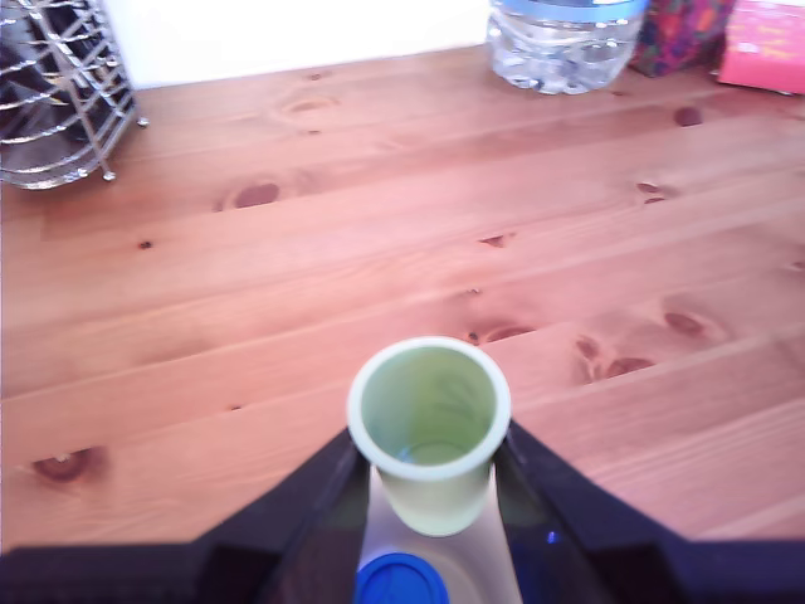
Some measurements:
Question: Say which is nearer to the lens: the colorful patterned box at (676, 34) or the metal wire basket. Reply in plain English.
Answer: Between the colorful patterned box at (676, 34) and the metal wire basket, the one more in the foreground is the metal wire basket.

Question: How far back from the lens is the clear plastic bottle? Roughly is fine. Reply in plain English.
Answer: Relative to the camera, the clear plastic bottle sits at a depth of 54 cm.

